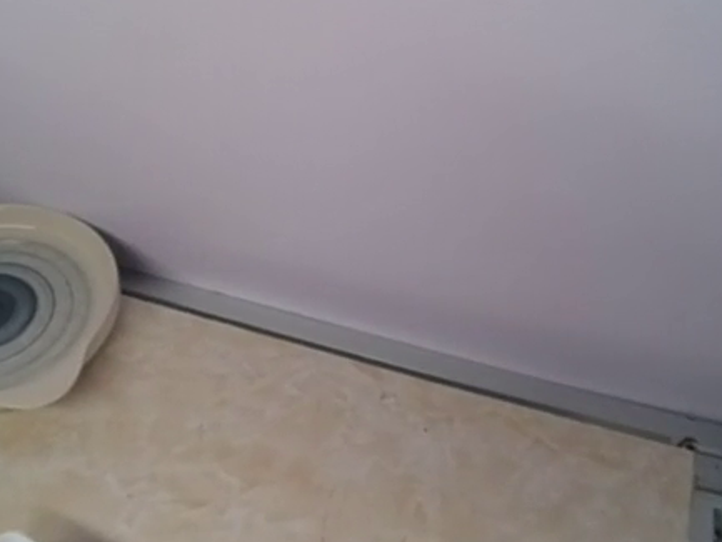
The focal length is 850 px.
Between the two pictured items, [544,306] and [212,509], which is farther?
[544,306]

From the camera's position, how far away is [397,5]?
0.436 m

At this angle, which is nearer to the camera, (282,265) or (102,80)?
(102,80)

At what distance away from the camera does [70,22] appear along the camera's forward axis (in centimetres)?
50.1

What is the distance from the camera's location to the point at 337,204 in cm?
53.3

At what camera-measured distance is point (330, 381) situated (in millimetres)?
544

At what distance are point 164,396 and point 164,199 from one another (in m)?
0.138

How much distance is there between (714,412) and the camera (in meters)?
0.557

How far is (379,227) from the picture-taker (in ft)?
1.758

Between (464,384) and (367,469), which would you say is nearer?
(367,469)

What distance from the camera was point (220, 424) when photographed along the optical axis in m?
0.511

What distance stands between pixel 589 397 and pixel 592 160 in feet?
0.589

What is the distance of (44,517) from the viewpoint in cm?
45.1

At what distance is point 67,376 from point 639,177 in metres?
0.352

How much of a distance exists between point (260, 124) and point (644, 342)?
0.918 feet

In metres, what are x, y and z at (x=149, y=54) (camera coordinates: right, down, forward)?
(-0.129, -0.132, 0.500)

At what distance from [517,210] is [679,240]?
0.316 feet

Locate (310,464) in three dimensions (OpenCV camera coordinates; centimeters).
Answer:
(-2.9, 11.4, 49.6)

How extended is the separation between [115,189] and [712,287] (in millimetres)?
400

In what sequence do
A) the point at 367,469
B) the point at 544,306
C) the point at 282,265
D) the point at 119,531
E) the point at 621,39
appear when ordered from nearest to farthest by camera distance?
the point at 621,39 → the point at 119,531 → the point at 367,469 → the point at 544,306 → the point at 282,265

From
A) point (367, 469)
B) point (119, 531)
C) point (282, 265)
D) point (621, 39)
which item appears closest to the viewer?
point (621, 39)

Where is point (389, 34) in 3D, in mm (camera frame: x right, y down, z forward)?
(16, -128, 449)

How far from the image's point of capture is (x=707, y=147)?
0.436 m
